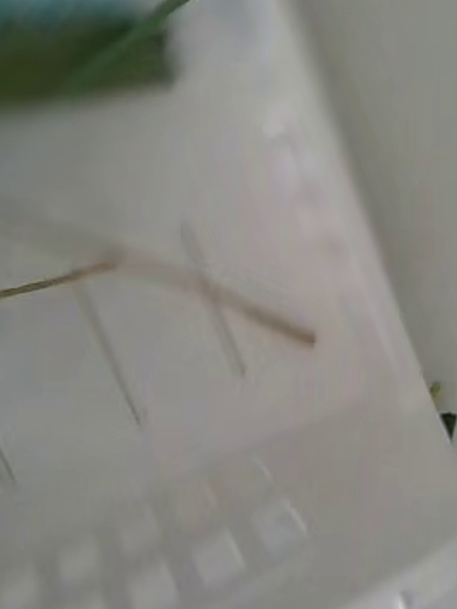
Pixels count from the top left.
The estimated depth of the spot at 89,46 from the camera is 26.7 cm.
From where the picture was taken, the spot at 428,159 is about 32.1 cm away.
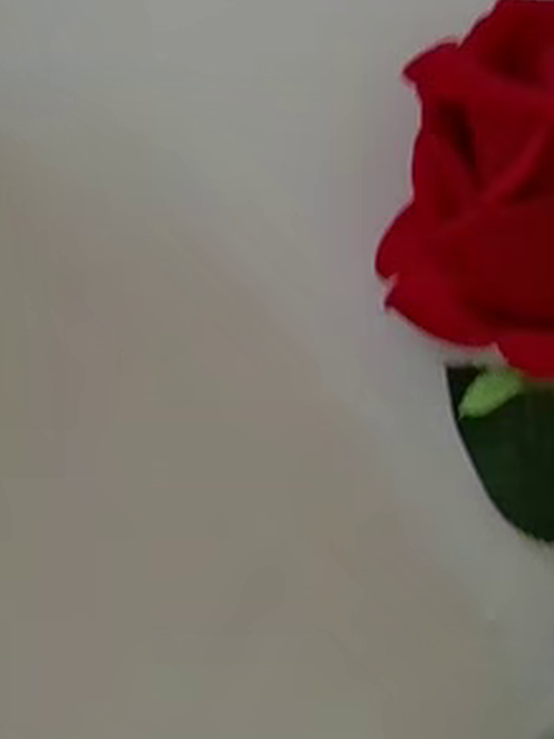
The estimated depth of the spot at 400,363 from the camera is 23.3 cm.
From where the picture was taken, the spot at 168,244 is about 21.9 cm away.
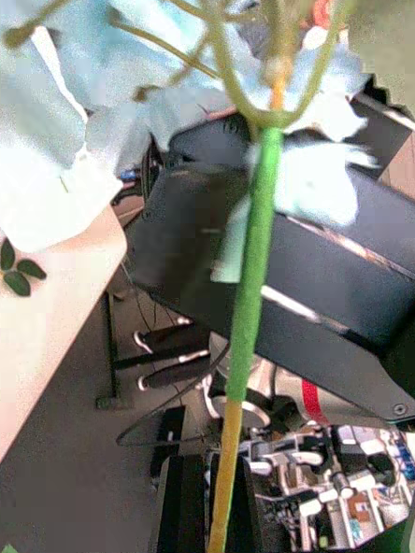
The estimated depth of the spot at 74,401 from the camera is 177.7 cm.
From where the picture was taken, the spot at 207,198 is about 11.1 cm away.
